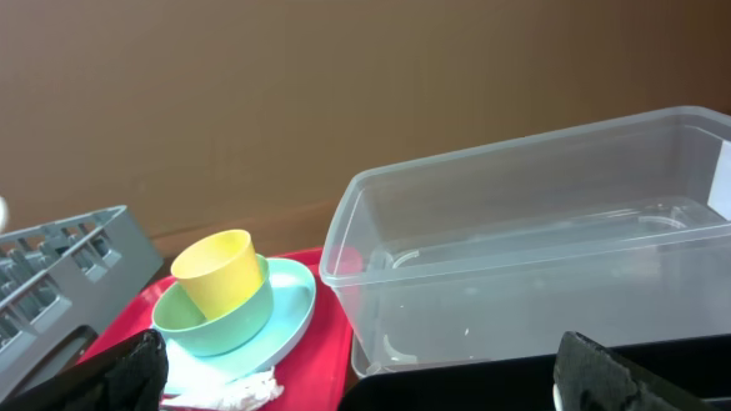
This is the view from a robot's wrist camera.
Compute the depth of the point at x=225, y=301 in camera coordinates. In cm, please.
Answer: 36.0
For this image, determine the depth of the point at x=457, y=44. In cm, please.
Answer: 53.2
how much behind the point at x=621, y=195 is the point at x=104, y=315
In cm, please.
Answer: 6.6
How far does the camera sit from the point at x=159, y=190? In cm, please.
Answer: 66.2
